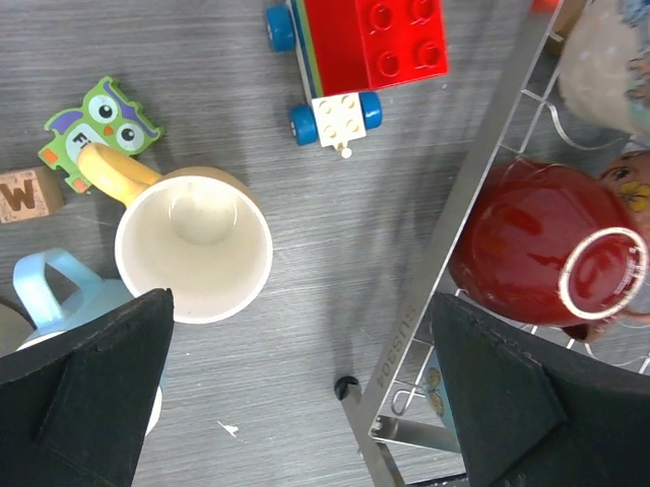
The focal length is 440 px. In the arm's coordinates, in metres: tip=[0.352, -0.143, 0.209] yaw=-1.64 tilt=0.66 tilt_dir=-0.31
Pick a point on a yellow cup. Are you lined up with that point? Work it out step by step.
Yellow cup: pixel (193, 240)
Going straight down, the gripper lands at: (272, 241)
Gap right in the image ~ -0.049 m
Gap up in the image ~ -0.019 m
Image right, in the arm's axes = (cos(yaw), sin(yaw)) = (cos(-1.64), sin(-1.64)) = (-0.069, -0.998)
Image up, in the arm's axes = (-sin(yaw), cos(yaw)) = (0.998, -0.069)
Move = gap right * image right + gap up * image up = -0.049 * (-0.069, -0.998) + (-0.019) * (0.998, -0.069) = (-0.016, 0.050) m
Goal = tip + move = (0.352, -0.143) + (-0.016, 0.050) = (0.336, -0.093) m
Distance to move = sqrt((-0.016)**2 + 0.050**2) = 0.052 m
Lined up (within 0.02 m)? 0.052 >= 0.02, so no
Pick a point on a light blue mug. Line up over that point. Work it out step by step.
Light blue mug: pixel (104, 294)
Going straight down, the gripper lands at: (272, 241)
Gap right in the image ~ -0.101 m
Gap up in the image ~ -0.041 m
Image right, in the arm's axes = (cos(yaw), sin(yaw)) = (cos(-1.64), sin(-1.64)) = (-0.069, -0.998)
Image up, in the arm's axes = (-sin(yaw), cos(yaw)) = (0.998, -0.069)
Move = gap right * image right + gap up * image up = -0.101 * (-0.069, -0.998) + (-0.041) * (0.998, -0.069) = (-0.034, 0.104) m
Goal = tip + move = (0.352, -0.143) + (-0.034, 0.104) = (0.318, -0.039) m
Distance to move = sqrt((-0.034)**2 + 0.104**2) = 0.109 m
Already lined up (within 0.02 m)? 0.109 >= 0.02, so no
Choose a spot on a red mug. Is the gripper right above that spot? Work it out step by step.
Red mug: pixel (549, 261)
Going straight down, the gripper lands at: (272, 241)
Gap right in the image ~ 0.152 m
Gap up in the image ~ -0.013 m
Image right, in the arm's axes = (cos(yaw), sin(yaw)) = (cos(-1.64), sin(-1.64)) = (-0.069, -0.998)
Image up, in the arm's axes = (-sin(yaw), cos(yaw)) = (0.998, -0.069)
Move = gap right * image right + gap up * image up = 0.152 * (-0.069, -0.998) + (-0.013) * (0.998, -0.069) = (-0.023, -0.151) m
Goal = tip + move = (0.352, -0.143) + (-0.023, -0.151) = (0.329, -0.294) m
Distance to move = sqrt((-0.023)**2 + (-0.151)**2) = 0.153 m
Lined up (within 0.02 m)? 0.153 >= 0.02, so no
